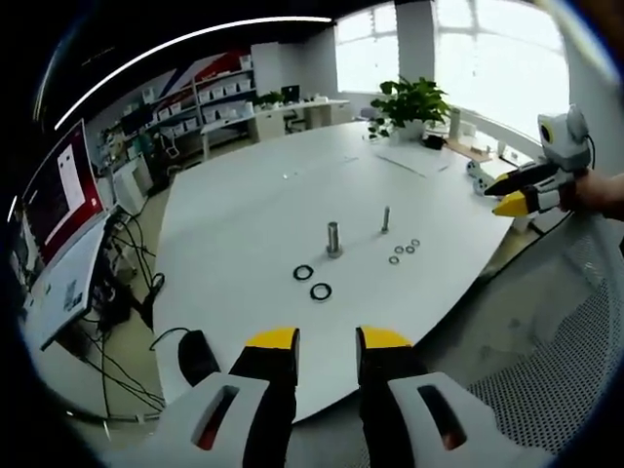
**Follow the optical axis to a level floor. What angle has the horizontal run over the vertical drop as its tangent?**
49 degrees

